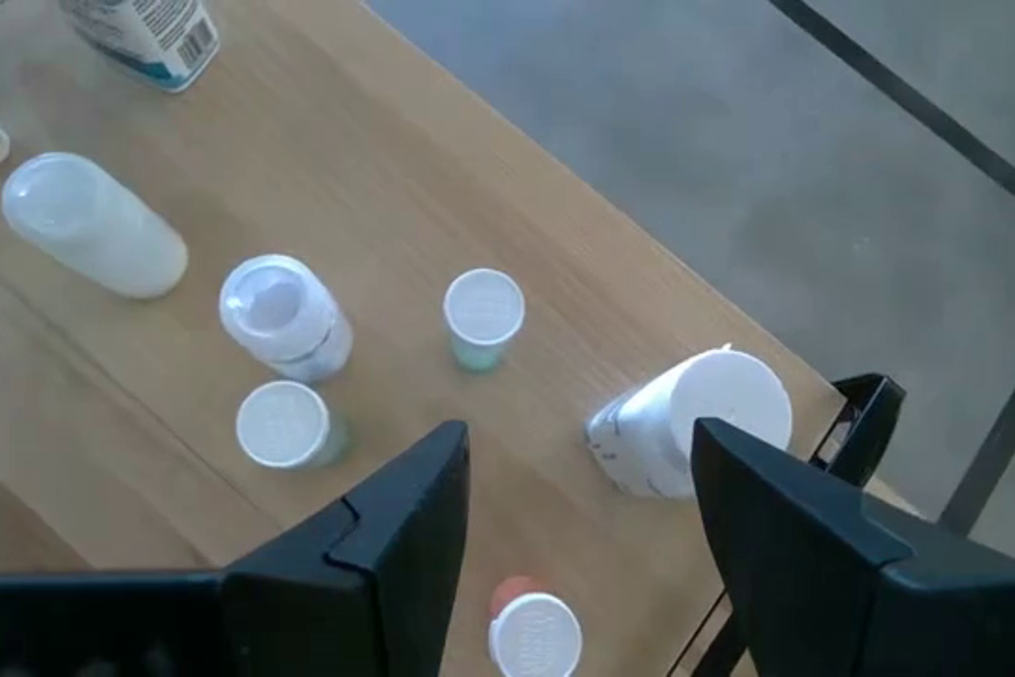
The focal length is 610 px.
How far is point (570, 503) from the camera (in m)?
0.251
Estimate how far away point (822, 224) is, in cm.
140.1
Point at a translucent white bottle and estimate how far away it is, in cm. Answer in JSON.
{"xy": [72, 209], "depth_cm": 19.0}
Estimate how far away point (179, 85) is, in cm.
26.2
